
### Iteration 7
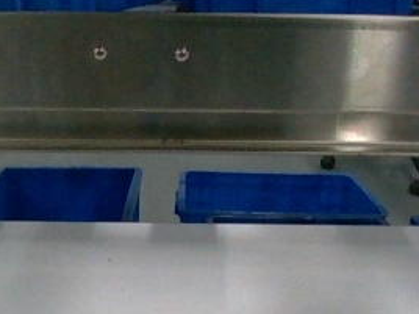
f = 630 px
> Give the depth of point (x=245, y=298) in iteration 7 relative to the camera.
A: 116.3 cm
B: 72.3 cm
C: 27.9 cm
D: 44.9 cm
D
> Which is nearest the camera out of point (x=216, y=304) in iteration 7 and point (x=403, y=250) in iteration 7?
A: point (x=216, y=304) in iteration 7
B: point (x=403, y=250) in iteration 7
A

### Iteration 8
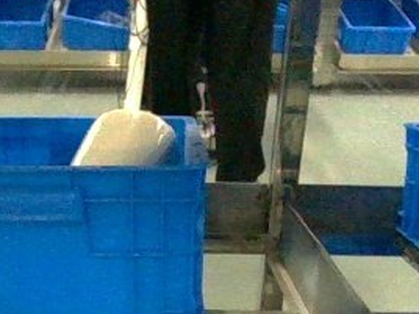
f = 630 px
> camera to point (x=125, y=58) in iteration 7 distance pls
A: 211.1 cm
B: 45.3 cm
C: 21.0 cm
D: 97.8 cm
B
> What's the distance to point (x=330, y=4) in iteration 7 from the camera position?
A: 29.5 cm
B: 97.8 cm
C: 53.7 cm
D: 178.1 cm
B
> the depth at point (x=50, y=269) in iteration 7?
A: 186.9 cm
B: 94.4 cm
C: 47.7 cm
C
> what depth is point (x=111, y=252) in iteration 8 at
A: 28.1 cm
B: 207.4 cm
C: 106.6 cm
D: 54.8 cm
D
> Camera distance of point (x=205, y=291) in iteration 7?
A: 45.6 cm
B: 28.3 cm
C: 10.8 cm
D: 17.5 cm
A
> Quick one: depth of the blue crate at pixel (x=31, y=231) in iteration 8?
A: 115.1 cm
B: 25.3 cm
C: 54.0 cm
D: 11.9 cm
C
